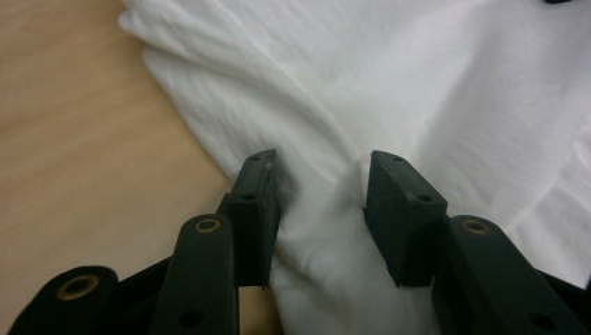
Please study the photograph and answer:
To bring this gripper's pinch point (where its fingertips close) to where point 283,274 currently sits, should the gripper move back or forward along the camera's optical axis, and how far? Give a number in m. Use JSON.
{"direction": "back", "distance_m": 0.026}

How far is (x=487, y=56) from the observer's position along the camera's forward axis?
147 millimetres

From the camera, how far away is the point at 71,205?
107 mm

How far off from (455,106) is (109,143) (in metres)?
0.14

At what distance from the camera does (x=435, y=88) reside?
0.433 ft

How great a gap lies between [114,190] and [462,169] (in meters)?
0.13

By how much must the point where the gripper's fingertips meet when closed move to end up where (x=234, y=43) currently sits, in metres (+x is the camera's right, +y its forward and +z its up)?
(-0.033, 0.002, 0.055)

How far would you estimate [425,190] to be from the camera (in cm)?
7.4

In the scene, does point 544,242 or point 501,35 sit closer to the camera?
point 544,242

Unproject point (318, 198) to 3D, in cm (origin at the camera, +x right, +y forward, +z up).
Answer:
(0.7, 9.5, -1.0)

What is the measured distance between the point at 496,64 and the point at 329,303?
13.7 centimetres

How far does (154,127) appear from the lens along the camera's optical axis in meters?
0.12

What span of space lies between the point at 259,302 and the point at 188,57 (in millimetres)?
95

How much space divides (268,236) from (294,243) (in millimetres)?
12

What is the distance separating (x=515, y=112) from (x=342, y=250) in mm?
98

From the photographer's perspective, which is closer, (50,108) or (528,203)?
(528,203)

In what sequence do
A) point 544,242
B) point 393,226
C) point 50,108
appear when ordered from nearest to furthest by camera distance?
point 393,226, point 544,242, point 50,108

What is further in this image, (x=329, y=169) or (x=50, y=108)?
(x=50, y=108)

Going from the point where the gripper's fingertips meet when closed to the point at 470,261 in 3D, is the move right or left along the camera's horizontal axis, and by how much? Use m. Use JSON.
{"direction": "right", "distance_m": 0.024}

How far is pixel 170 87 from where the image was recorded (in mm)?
117

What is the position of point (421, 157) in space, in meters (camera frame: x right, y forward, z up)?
(0.047, 0.112, 0.004)

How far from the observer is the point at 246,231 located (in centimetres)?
7.3

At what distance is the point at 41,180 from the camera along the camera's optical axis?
4.38 inches

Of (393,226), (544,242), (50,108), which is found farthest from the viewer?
(50,108)

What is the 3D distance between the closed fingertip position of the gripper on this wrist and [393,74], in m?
0.06

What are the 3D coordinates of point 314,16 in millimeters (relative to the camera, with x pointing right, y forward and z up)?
(9, 143, 72)

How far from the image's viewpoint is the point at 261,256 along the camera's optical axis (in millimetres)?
75
